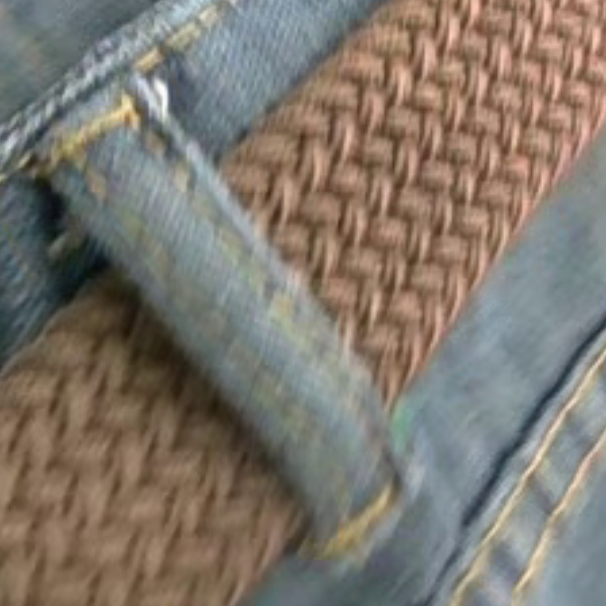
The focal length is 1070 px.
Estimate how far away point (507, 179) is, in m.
0.12
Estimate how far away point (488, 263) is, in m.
0.12
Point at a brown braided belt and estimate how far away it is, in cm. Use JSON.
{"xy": [109, 518], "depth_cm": 9.2}
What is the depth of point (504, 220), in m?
0.12
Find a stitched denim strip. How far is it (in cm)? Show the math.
Location: (139, 188)
Edges: (84, 106), (383, 518)
Size in the image = √((383 - 84)² + (518 - 106)²) = 509 px
Real size ≈ 5.0 cm
Depth = focal length · real size / size in the image = 1070 · 5.0 / 509 = 10.5 cm
